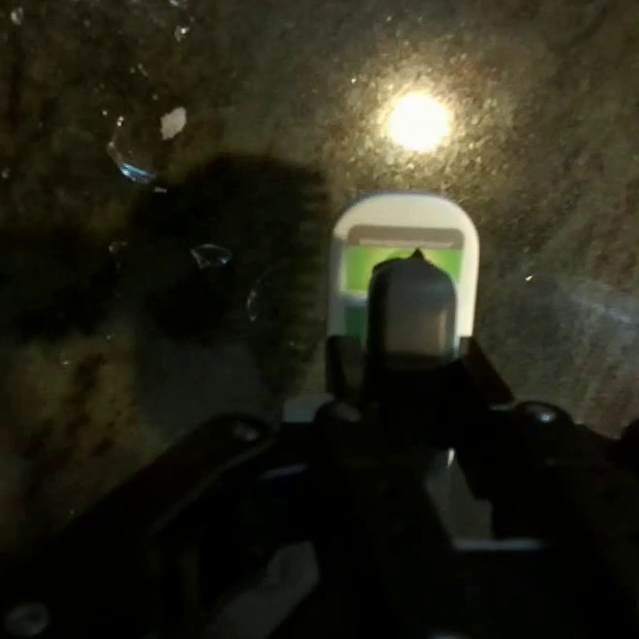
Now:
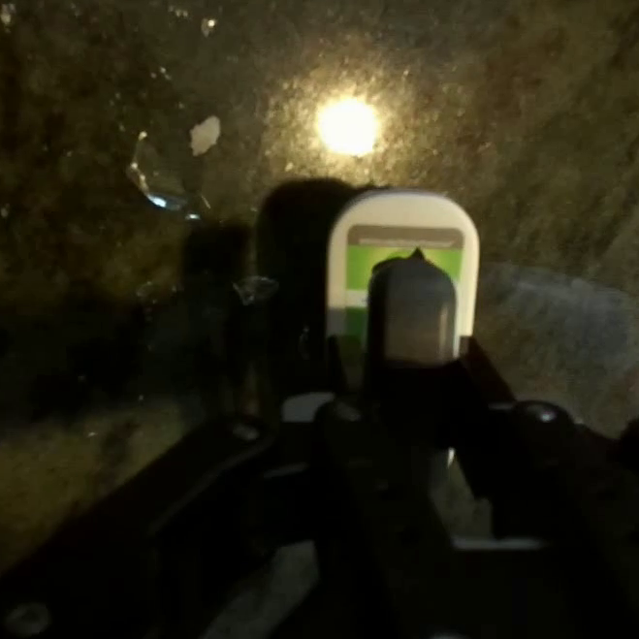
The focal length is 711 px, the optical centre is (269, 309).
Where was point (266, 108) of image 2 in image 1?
[228, 103]
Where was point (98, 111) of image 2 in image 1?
[85, 98]
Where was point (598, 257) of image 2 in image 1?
[532, 256]
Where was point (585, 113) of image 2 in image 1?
[523, 126]
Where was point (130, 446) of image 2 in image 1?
[98, 377]
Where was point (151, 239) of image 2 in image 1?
[123, 206]
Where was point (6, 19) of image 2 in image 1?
[15, 20]
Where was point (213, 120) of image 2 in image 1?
[181, 110]
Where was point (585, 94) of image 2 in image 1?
[523, 108]
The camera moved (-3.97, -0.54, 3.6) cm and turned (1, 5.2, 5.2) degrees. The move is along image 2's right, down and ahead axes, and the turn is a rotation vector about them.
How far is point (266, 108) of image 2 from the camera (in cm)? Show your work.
Same point in image 1: (228, 103)
Lens distortion: small
With the camera's turn undone = (228, 103) rotated by (-1, -5.2, -5.2) degrees = (145, 122)
Parallax in x = 145 - 266 = -121 px
Pixels from centre = 145 - 269 = -124 px
Depth = (focal length * move right - pixels from centre * move ahead) / parallax = (711 * (-3.97) - (-124) * 3.6) / (-121) = (-2822.67 - (-446.4)) / (-121) = -2376.27 / (-121) = 19.6 cm
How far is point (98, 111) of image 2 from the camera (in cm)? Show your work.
Same point in image 1: (85, 98)
Lens distortion: small
With the camera's turn undone = (85, 98) rotated by (-1, -5.2, -5.2) degrees = (-3, 126)
Parallax in x = -3 - 98 = -101 px
Pixels from centre = -3 - 269 = -272 px
Depth = (focal length * move right - pixels from centre * move ahead) / parallax = (711 * (-3.97) - (-272) * 3.6) / (-101) = (-2822.67 - (-979.2)) / (-101) = -1843.47 / (-101) = 18.3 cm
